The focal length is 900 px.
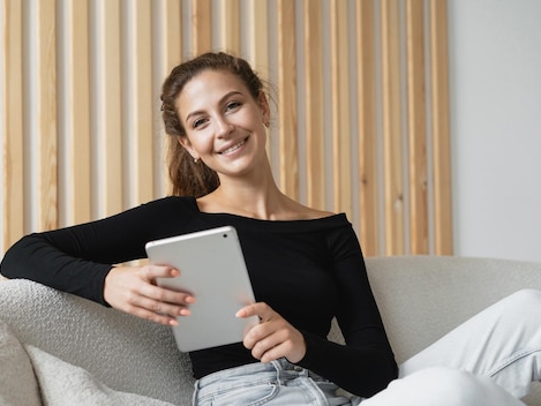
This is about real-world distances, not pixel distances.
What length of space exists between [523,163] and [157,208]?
179 cm

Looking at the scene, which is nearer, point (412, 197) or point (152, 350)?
point (152, 350)

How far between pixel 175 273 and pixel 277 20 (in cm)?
140

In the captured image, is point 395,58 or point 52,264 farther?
point 395,58

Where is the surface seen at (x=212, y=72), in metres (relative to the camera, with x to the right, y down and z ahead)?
(-0.10, -0.24, 1.62)

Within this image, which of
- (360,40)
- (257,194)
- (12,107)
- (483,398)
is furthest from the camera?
(360,40)

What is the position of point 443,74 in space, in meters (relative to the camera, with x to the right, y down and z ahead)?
(0.55, -0.41, 2.87)

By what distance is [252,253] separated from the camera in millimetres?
1509

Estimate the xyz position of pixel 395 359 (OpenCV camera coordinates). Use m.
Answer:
(0.23, 0.29, 1.66)

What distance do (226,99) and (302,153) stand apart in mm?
964

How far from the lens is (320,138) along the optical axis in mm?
2540

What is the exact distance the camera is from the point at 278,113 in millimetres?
2431

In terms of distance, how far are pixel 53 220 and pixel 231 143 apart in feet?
2.13

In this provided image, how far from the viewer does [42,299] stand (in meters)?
1.37

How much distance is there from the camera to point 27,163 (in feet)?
6.63

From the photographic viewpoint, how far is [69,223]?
2.08 metres

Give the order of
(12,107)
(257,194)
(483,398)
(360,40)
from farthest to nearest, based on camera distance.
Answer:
(360,40) > (12,107) > (257,194) > (483,398)

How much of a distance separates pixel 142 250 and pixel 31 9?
0.81 metres

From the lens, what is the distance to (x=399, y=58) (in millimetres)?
2767

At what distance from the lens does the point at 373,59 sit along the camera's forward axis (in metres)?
2.69

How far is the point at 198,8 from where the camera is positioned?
7.54 feet

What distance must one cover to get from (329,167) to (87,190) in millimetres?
803

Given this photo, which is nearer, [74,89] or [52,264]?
[52,264]
